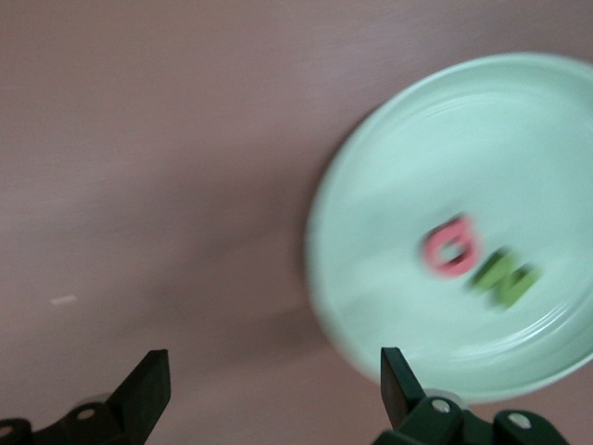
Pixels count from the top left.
Would at least one of these be false in the camera view: 'the pink-red letter at pixel <450, 247> is left of the gripper', 'the gripper is right of the pink-red letter at pixel <450, 247>'? -> Yes.
Suppose the image were accidentally flipped top-to-bottom. On which side of centre would the mint green plate at pixel <389, 166> then be, left or right? -> Right.
